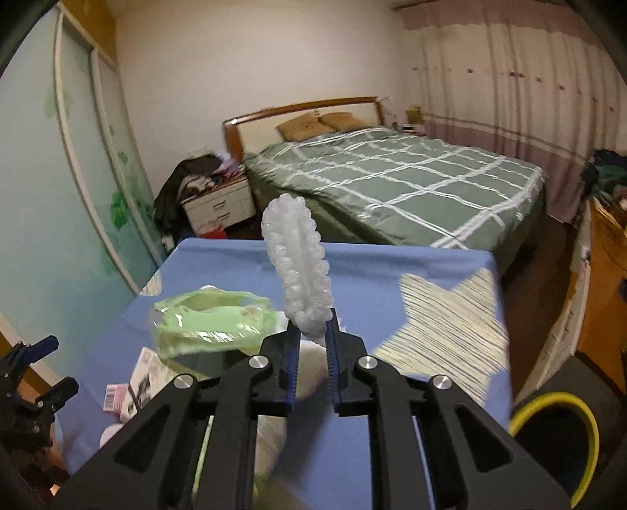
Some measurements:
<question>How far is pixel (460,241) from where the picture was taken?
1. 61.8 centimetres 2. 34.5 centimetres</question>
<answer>1</answer>
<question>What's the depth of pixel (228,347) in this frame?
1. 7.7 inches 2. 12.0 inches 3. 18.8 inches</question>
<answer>1</answer>
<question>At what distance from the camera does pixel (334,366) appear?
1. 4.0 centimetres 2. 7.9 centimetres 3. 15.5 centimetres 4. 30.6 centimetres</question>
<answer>2</answer>
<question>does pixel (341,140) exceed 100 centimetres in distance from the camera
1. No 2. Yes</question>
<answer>2</answer>
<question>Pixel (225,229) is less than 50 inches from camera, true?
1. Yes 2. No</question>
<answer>2</answer>
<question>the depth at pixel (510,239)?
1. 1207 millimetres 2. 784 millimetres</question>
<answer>2</answer>
